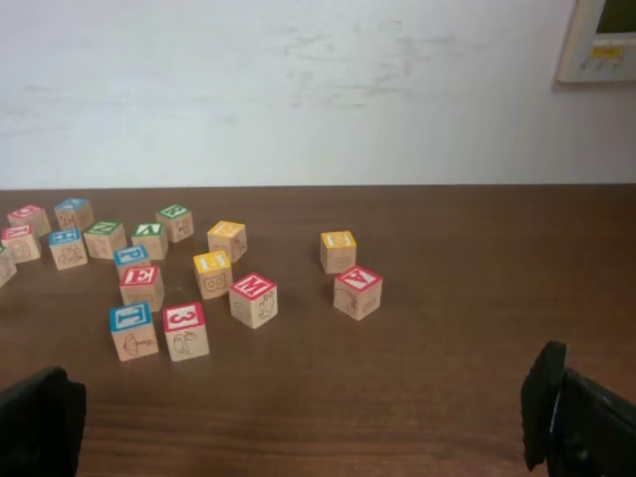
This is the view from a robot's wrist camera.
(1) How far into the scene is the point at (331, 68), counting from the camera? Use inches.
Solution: I'd estimate 22 inches.
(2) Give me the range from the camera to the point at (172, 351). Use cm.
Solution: Looks like 32 centimetres.
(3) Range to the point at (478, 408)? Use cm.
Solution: About 30 centimetres.
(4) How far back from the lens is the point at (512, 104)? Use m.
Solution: Approximately 0.59 metres.
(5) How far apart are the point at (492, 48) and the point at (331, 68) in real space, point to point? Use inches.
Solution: Estimated: 8 inches.
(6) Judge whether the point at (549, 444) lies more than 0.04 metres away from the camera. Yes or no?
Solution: Yes.
